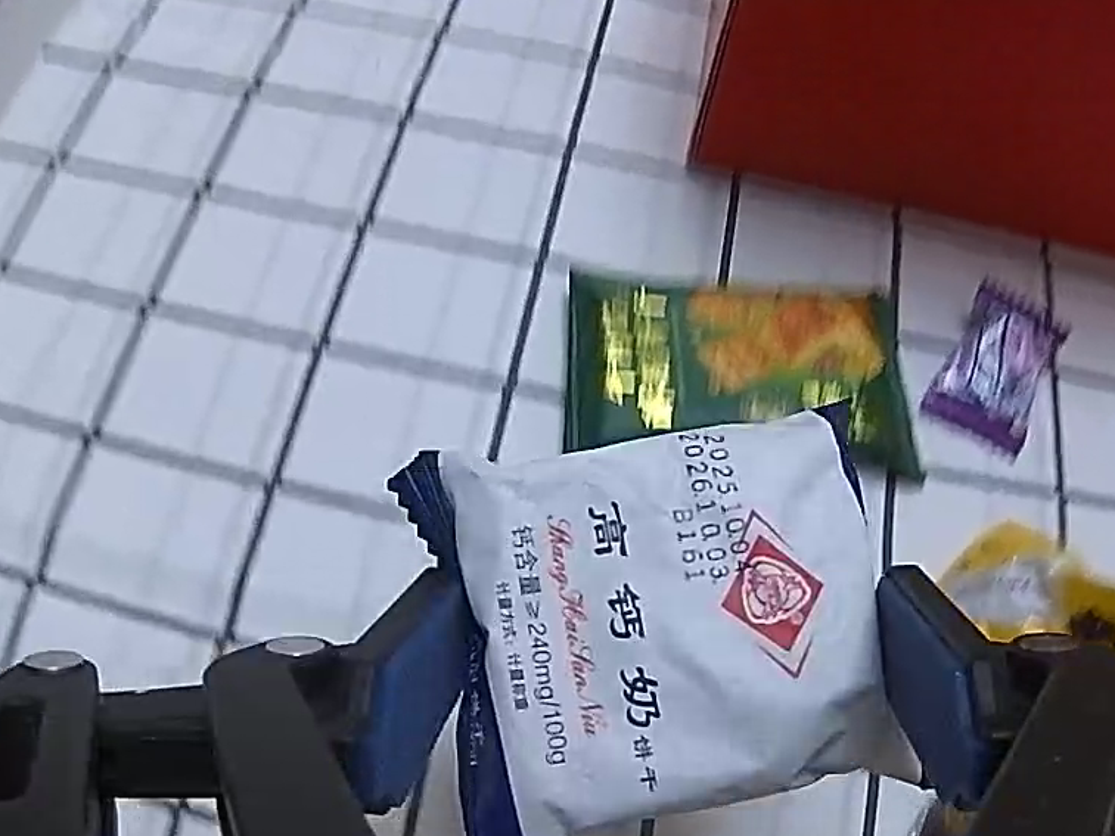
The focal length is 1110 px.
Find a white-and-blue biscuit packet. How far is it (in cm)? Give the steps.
Pixel: (667, 615)
Edges: (485, 655), (879, 570)
Apparent span = sqrt((879 - 485)^2 + (655 - 570)^2) = 403 px
True span: about 5.1 cm
Depth = focal length * true span / apparent span = 1110 * 5.1 / 403 = 14.0 cm
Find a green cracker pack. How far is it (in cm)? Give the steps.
Pixel: (733, 364)
Edges: (565, 362), (905, 386)
Apparent span = sqrt((905 - 565)^2 + (386 - 362)^2) = 341 px
True span: about 8.4 cm
Depth = focal length * true span / apparent span = 1110 * 8.4 / 341 = 27.3 cm
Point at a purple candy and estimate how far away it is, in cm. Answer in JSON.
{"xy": [994, 364], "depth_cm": 27.9}
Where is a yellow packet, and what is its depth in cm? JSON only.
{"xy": [1034, 590], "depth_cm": 21.0}
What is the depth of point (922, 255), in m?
0.305
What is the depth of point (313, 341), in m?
0.258
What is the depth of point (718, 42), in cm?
27.1
